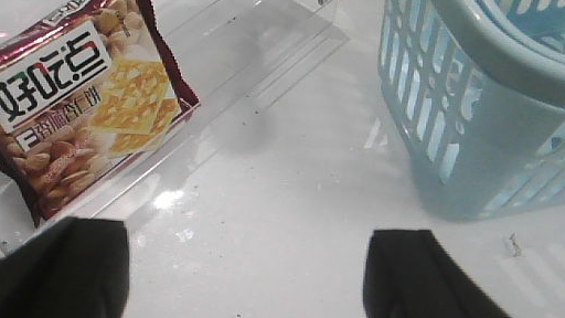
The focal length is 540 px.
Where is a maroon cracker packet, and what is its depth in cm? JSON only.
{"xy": [82, 94], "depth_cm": 35.1}
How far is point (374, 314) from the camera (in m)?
0.105
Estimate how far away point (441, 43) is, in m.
0.330
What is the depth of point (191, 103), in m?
0.436
